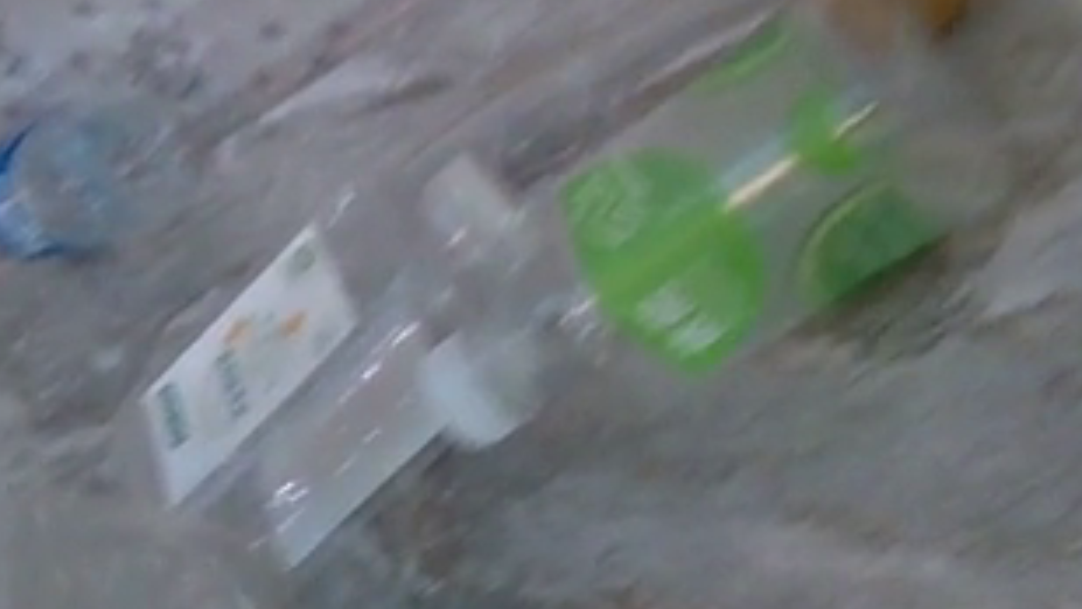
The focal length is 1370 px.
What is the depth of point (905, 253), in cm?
33.2
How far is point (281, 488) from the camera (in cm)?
41.5
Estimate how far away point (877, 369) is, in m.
0.34
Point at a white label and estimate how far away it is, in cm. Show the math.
Position in the image: (243, 369)
Edges: (154, 457), (338, 274)
Span in the image = √((338 - 154)² + (457 - 274)²) = 260 px
Physical span ≈ 8.8 cm
Depth = focal length × physical span / span in the image = 1370 × 8.8 / 260 = 46.4 cm
